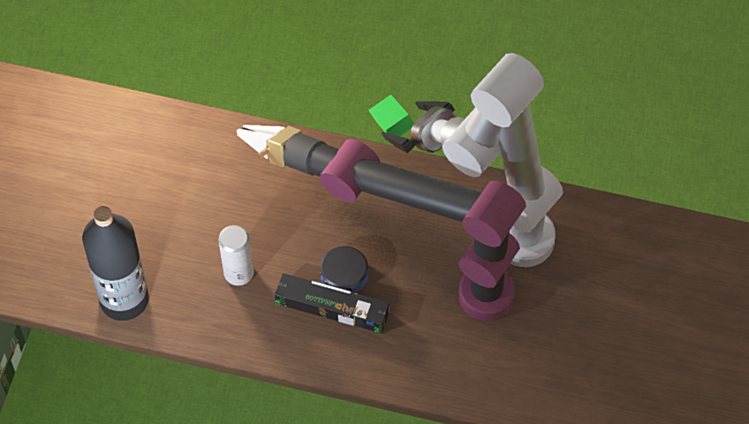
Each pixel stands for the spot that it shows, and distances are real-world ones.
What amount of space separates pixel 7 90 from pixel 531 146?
1056 mm

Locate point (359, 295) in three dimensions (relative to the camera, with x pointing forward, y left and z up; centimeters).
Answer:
(377.7, 2.5, -14.6)

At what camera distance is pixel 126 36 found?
5.106 metres

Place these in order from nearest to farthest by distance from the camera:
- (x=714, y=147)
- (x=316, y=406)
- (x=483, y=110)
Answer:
(x=483, y=110), (x=316, y=406), (x=714, y=147)

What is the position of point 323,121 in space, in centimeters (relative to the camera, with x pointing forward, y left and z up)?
(498.7, 11.7, 20.9)

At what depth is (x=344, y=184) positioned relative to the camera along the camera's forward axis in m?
3.680

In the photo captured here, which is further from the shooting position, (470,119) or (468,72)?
(468,72)

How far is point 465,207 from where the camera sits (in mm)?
3545

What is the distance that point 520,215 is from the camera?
3.691 meters

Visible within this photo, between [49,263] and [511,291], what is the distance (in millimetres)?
826

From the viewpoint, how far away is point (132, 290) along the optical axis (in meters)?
3.718

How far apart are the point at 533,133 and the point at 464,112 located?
4.682 ft

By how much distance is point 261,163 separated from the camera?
3951 millimetres

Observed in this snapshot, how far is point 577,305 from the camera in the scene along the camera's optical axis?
380.5cm

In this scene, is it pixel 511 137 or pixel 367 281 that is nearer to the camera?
pixel 511 137

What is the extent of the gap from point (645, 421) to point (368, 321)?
19.91 inches

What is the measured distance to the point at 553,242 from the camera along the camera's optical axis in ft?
12.567
